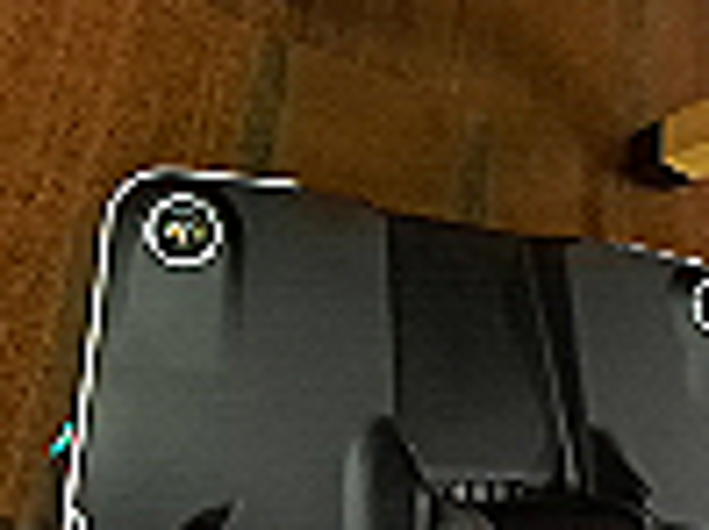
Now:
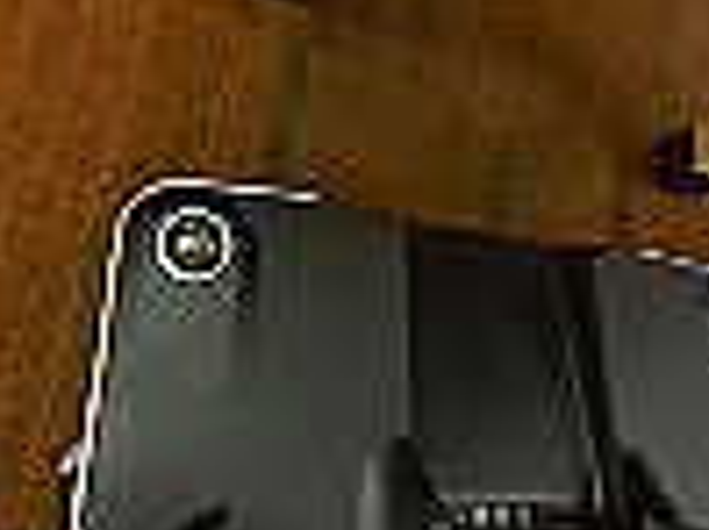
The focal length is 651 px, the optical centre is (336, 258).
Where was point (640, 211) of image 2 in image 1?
[611, 204]
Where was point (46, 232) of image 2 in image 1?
[30, 224]
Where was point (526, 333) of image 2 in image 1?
[502, 318]
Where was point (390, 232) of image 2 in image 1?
[371, 222]
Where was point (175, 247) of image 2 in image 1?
[163, 233]
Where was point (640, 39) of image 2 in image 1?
[611, 37]
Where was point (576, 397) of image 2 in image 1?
[547, 376]
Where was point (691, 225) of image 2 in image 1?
[658, 218]
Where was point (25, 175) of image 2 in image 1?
[8, 166]
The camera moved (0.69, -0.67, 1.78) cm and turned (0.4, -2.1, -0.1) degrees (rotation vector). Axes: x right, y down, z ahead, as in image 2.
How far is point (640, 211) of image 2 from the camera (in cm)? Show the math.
In image 1: (611, 204)
Lens distortion: small
Without the rotation = (611, 204) rotated by (-0.4, 2.1, 0.1) degrees = (640, 208)
Shift in y = 208 − 211 = -3 px, too small to triangulate
Estimated depth ≈ 102.4 cm
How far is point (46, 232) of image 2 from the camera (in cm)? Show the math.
In image 1: (30, 224)
Lens distortion: small
Without the rotation = (30, 224) rotated by (-0.4, 2.1, 0.1) degrees = (59, 229)
Shift in x = 59 − 46 = 13 px
Pixels from centre = 59 − 336 = -277 px
Depth = (focal length × move right − pixels from centre × move ahead) / shift = (651 × 0.69 − (-277) × 1.78) / 13 = (449.19 − (-493.06)) / 13 = 942.25 / 13 = 72.5 cm
